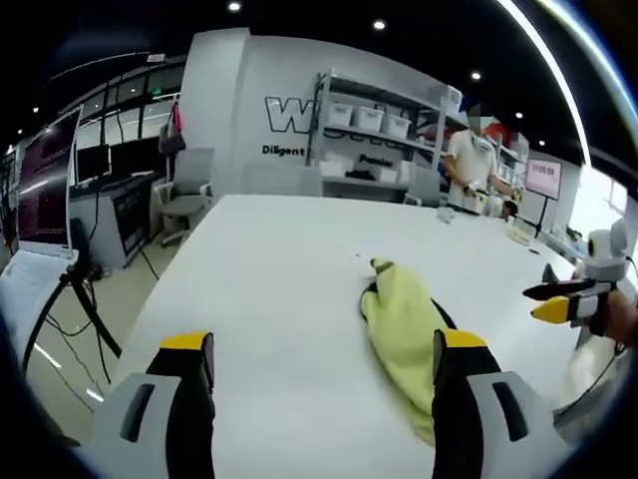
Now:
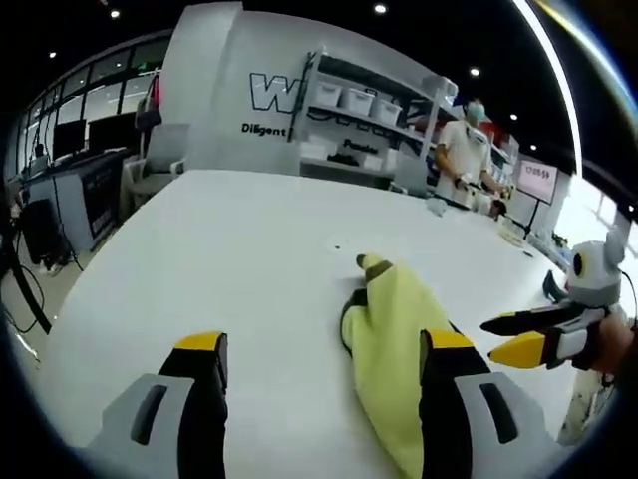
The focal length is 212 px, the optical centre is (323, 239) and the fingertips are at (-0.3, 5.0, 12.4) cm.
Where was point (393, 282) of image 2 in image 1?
[394, 275]
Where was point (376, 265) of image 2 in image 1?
[382, 265]
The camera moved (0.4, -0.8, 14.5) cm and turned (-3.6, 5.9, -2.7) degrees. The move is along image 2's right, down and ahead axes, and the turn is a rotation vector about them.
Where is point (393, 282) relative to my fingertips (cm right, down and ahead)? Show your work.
In image 1: (394, 275)
Lens distortion: small
With the camera's turn undone = (394, 275) rotated by (3.6, -5.9, 2.7) degrees = (369, 263)
Shift in x = 369 - 393 = -24 px
Pixels from centre = 369 - 323 = 46 px
Depth = (focal length * move right - pixels from centre * move ahead) / shift = (212 * 0.4 - 46 * 14.5) / (-24) = (84.8 - 667) / (-24) = -582.2 / (-24) = 24.3 cm
Right of the camera: about 8.4 cm
Down from the camera: about 5.2 cm
From the fingertips = (right, down, depth) - fingertips = (8.4, 5.2, 24.3) - (-0.3, 5.0, 12.4) = (8.7, 0.2, 11.9) cm
Between the fingers? no
